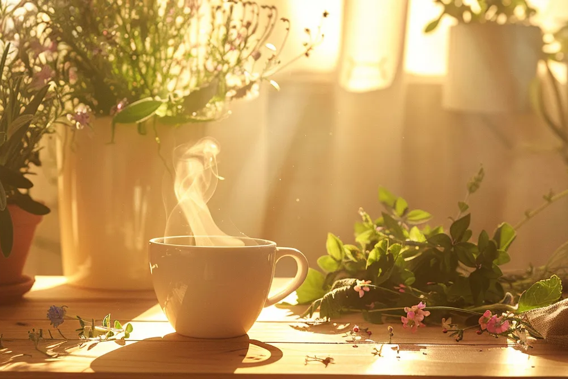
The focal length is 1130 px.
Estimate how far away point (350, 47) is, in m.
1.315
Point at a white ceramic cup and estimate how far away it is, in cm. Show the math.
Location: (216, 282)
Endpoints: (154, 286), (305, 276)
Span in pixels = sqrt((305 - 154)^2 + (286 - 276)^2) = 151 px
True span ≈ 12.0 cm
Depth = focal length * true span / span in pixels = 1130 * 12.0 / 151 = 89.8 cm
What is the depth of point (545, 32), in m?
1.324
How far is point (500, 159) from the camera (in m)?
1.345
